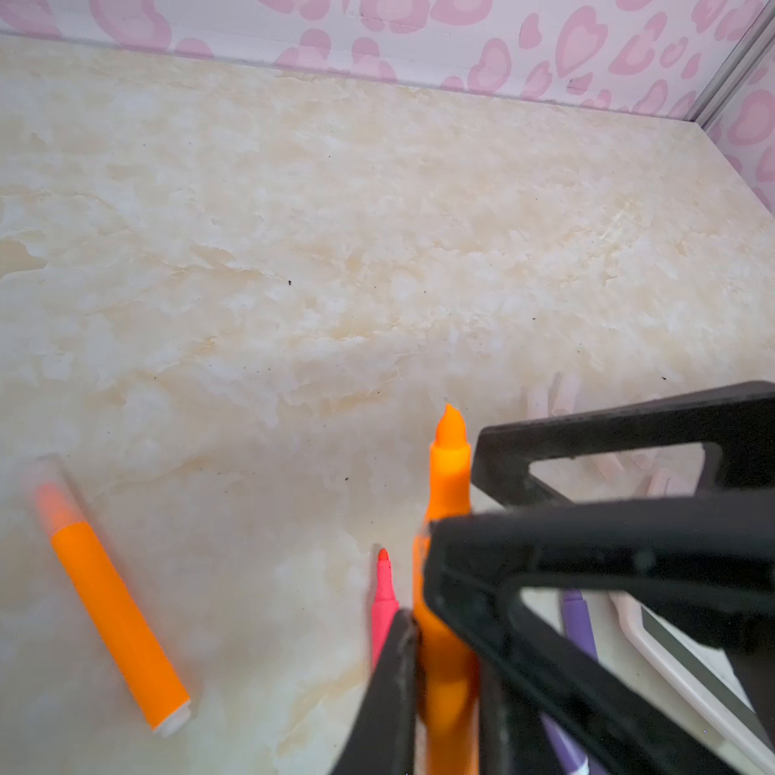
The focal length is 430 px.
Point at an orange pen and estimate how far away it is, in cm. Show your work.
Location: (153, 682)
Opposite edges: (32, 464), (179, 728)
Span in pixels = √((179 − 32)² + (728 − 464)²) = 302 px
Real span ≈ 14.0 cm
Distance from the camera = focal length × real span ÷ span in pixels = 430 × 14.0 ÷ 302 = 19.9 cm
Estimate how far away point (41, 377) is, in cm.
23.8
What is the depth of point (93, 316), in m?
0.262
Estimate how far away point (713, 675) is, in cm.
24.4
